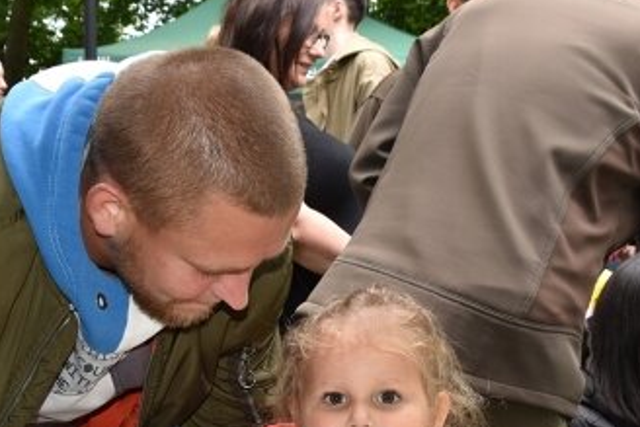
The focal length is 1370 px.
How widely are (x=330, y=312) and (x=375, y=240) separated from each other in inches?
12.0

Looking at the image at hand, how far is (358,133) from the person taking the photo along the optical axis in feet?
10.4

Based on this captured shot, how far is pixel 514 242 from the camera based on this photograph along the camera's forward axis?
7.24 ft

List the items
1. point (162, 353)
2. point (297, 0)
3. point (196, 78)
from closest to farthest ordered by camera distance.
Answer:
point (196, 78) < point (162, 353) < point (297, 0)

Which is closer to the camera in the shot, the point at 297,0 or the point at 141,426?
the point at 141,426

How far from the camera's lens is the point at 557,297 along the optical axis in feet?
7.38

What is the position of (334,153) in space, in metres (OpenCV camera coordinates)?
(0.03, -0.13, 3.09)

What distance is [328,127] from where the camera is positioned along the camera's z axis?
13.2ft

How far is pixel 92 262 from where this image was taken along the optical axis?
167 cm

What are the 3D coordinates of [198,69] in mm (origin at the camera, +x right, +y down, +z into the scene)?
(-138, -162, 1557)

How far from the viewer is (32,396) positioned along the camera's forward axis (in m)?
1.74

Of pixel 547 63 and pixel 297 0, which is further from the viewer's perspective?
pixel 297 0

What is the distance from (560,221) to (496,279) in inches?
6.3

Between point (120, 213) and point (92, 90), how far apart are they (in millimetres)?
190

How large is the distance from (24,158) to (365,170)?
3.72 ft

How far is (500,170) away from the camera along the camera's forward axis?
88.5 inches

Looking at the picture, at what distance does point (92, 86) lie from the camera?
1.71 m

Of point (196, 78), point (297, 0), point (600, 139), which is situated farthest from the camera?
point (297, 0)

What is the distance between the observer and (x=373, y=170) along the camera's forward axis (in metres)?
2.68

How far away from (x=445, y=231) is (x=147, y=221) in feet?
2.53

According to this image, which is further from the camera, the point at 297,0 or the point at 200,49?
the point at 297,0

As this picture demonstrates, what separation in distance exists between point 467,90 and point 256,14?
985 mm

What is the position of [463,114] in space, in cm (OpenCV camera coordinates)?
(24, -17, 233)
